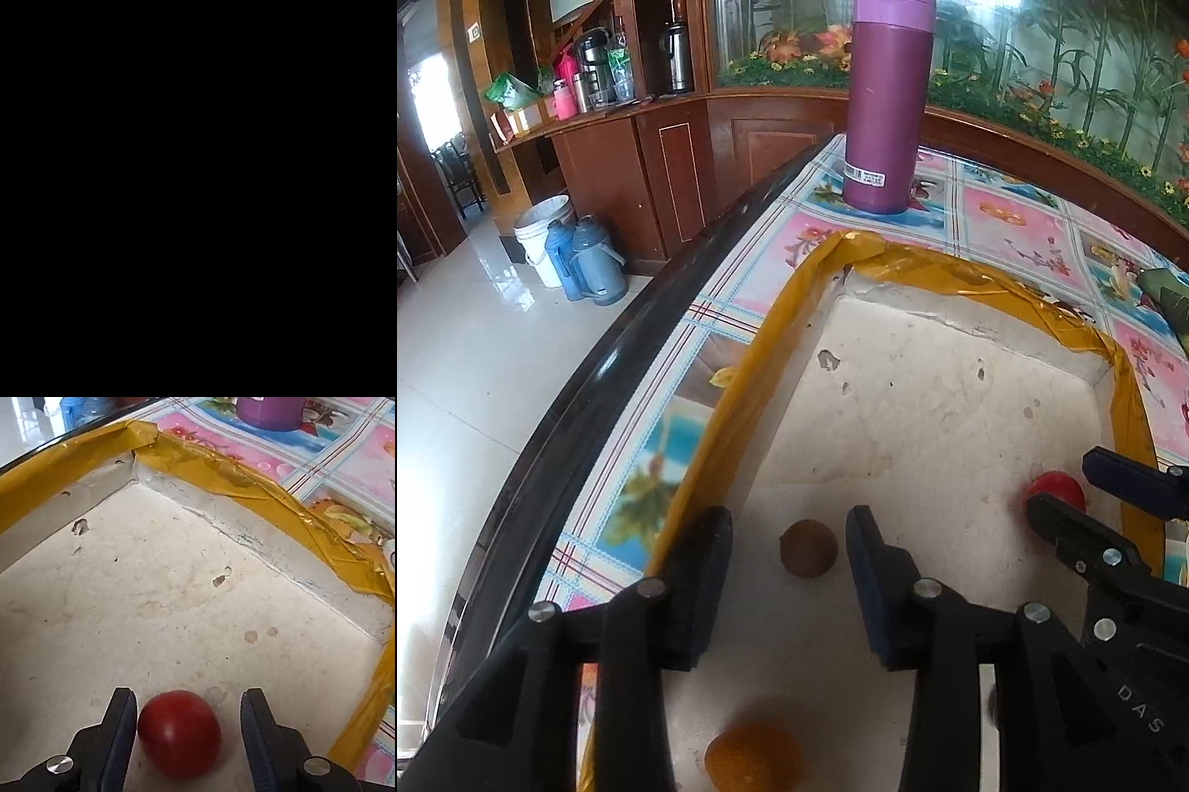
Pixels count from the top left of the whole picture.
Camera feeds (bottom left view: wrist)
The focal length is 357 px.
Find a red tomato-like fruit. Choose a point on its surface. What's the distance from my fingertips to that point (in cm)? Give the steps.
Where the fingertips would meet: at (188, 704), depth: about 12.9 cm
Red tomato-like fruit: at (179, 734), depth: about 11.3 cm
Ahead = object depth - fingertip depth = 11.3 - 12.9 = -1.6 cm
Right of the fingertips: about -0.3 cm
Down from the fingertips: about 0.6 cm
Total distance = sqrt(ahead^2 + right^2 + down^2) = sqrt((-1.6)^2 + (-0.3)^2 + 0.6^2) = 1.7 cm
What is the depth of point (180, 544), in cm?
18.8
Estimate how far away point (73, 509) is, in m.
0.192
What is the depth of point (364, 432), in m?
0.286
